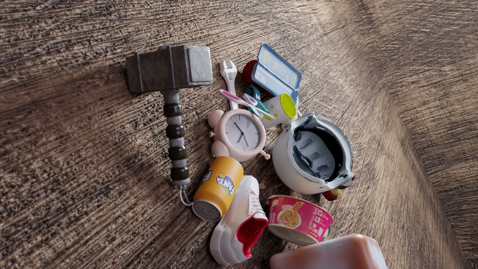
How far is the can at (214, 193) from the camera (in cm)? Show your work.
Opposite edges: (232, 158), (201, 219)
True span parallel to the image plane: about 15.4 cm
Apparent span = sqrt((232 - 201)^2 + (219 - 158)^2) = 68 px
Focal length: about 340 px
Depth = focal length * true span / apparent span = 340 * 15.4 / 68 = 77.0 cm
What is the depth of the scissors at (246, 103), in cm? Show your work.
Opposite edges: (220, 88), (272, 119)
True span parallel to the image plane: about 16.5 cm
Apparent span = sqrt((272 - 220)^2 + (119 - 88)^2) = 61 px
Depth = focal length * true span / apparent span = 340 * 16.5 / 61 = 92.0 cm
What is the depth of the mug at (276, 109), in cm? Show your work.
Opposite edges: (259, 118), (295, 106)
True span parallel to the image plane: about 11.7 cm
Apparent span = sqrt((295 - 259)^2 + (118 - 106)^2) = 38 px
Depth = focal length * true span / apparent span = 340 * 11.7 / 38 = 104.7 cm
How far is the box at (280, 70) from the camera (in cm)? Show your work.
Opposite edges: (252, 71), (297, 105)
True span parallel to the image plane: about 17.6 cm
Apparent span = sqrt((297 - 252)^2 + (105 - 71)^2) = 56 px
Depth = focal length * true span / apparent span = 340 * 17.6 / 56 = 106.9 cm
